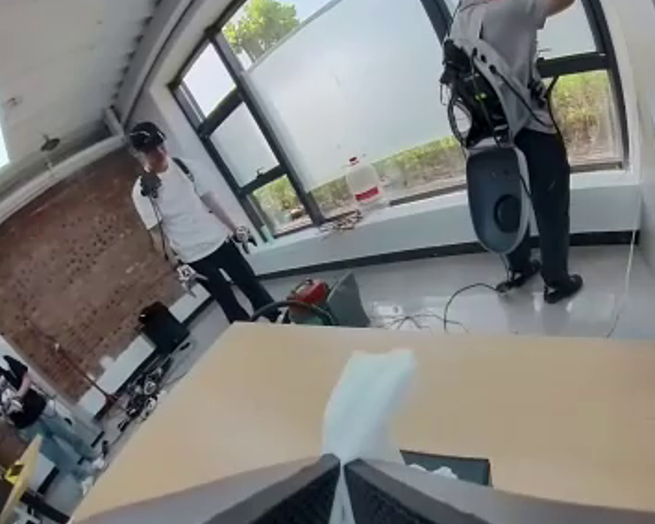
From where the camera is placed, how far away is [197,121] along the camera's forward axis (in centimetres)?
298.2

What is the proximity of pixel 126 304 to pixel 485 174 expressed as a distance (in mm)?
3867

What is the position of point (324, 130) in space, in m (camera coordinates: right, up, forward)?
(-0.028, 1.130, 2.374)

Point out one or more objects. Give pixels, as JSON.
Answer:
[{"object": "tissue", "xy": [365, 400]}]

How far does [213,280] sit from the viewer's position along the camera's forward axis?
191.1 centimetres

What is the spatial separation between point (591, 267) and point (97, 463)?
412.0cm

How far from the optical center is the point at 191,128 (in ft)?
9.840

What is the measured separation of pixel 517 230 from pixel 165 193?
187.2 cm

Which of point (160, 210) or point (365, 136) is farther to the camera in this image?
point (365, 136)

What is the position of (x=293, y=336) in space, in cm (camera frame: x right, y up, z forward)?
(-7.7, -16.3, 60.1)

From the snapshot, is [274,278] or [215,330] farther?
[274,278]

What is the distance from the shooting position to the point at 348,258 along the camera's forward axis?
8.460 ft

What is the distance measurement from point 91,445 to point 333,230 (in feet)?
10.999

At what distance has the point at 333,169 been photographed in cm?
254.7

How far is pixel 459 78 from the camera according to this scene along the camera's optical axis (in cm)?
94.6

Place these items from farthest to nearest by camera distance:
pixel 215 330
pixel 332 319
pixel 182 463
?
1. pixel 215 330
2. pixel 332 319
3. pixel 182 463

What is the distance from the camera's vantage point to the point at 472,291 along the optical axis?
1581 millimetres

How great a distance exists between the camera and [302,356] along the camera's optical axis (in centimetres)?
51.7
